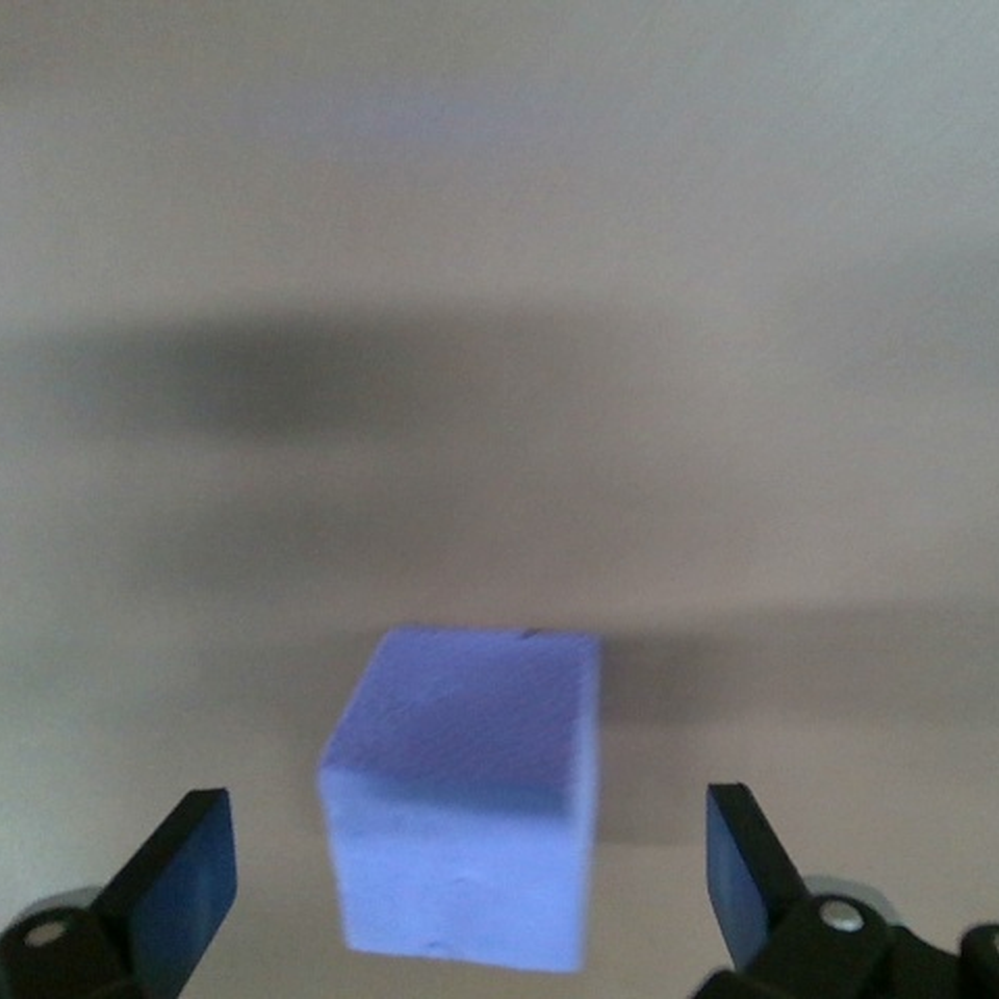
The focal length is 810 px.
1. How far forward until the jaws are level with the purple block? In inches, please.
0.3 inches.
